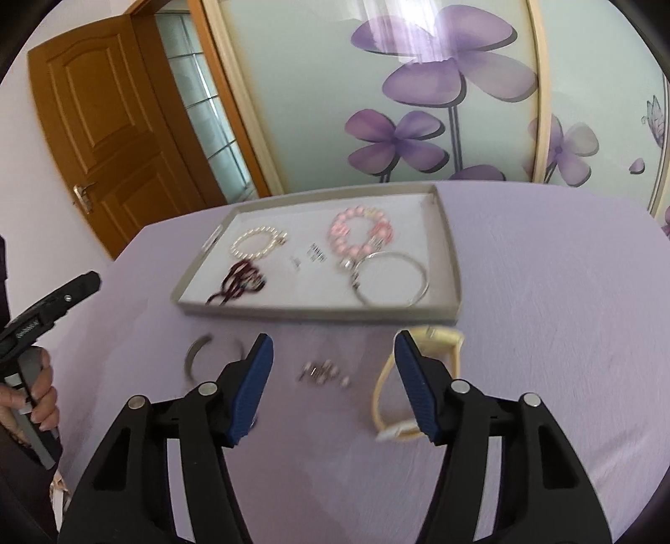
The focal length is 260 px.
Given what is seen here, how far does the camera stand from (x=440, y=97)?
496 mm

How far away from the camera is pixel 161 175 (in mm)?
1250

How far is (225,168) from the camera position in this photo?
2.020m

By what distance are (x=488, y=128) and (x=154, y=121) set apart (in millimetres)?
1724

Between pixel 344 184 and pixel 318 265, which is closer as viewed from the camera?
pixel 318 265

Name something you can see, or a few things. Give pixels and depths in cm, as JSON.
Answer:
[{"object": "purple desk", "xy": [544, 335], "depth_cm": 15.5}, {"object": "tray", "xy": [454, 268], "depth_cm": 20.5}]

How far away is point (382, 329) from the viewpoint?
0.204m

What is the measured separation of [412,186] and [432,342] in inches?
8.69

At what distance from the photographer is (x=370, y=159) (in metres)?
0.669

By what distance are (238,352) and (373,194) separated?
0.249 meters

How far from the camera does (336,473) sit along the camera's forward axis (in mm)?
131

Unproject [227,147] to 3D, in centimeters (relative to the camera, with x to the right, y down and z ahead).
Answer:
(-98.5, -113.7, 202.9)

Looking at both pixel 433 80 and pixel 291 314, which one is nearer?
pixel 291 314

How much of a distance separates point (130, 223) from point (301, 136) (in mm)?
1133

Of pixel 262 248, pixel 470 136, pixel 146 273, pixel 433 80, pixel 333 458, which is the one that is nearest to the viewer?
pixel 333 458

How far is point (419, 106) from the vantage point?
20.78 inches

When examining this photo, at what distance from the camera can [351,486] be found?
0.122 metres

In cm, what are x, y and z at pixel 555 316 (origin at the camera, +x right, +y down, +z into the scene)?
(19.3, 3.9, 16.2)
